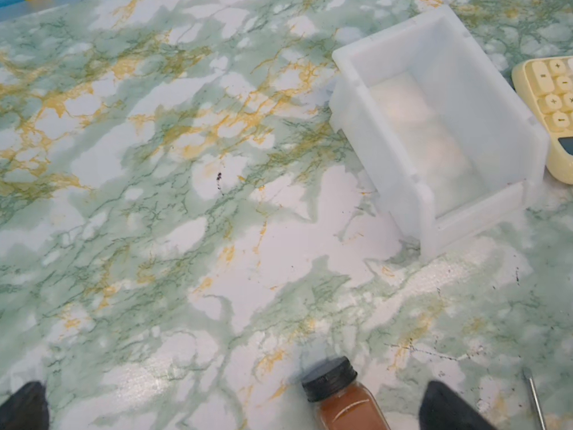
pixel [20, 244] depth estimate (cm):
33.2
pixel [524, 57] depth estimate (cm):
45.7
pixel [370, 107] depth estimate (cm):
32.7
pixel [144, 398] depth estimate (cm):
31.9
